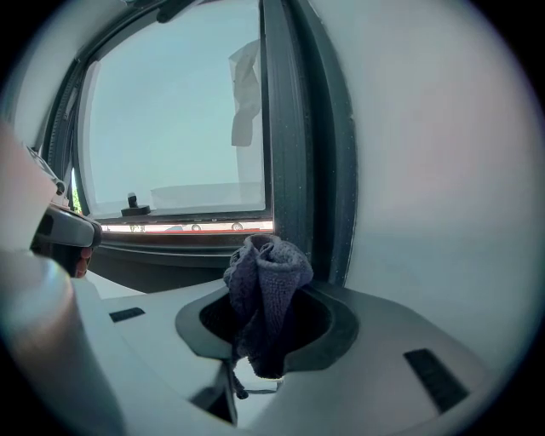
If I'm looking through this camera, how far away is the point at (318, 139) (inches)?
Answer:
4 in
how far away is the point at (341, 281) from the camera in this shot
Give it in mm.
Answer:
100 mm
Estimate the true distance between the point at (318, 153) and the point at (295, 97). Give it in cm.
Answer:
6 cm
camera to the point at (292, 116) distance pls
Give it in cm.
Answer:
9 cm
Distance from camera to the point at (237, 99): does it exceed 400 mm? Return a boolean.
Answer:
false
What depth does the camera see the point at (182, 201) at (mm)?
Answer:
300 mm
